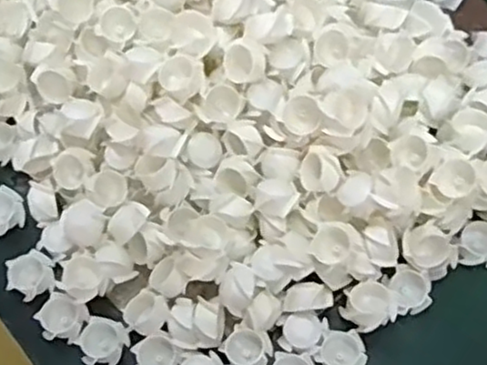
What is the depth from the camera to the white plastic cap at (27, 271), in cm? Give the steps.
Opposite edges: (30, 249), (30, 301)
Real size parallel to the image plane ≈ 3.5 cm
Size in pixels = 301 - 249 = 52 px
Focal length ≈ 690 px
Depth = focal length · real size / size in pixels = 690 · 3.5 / 52 = 46.4 cm
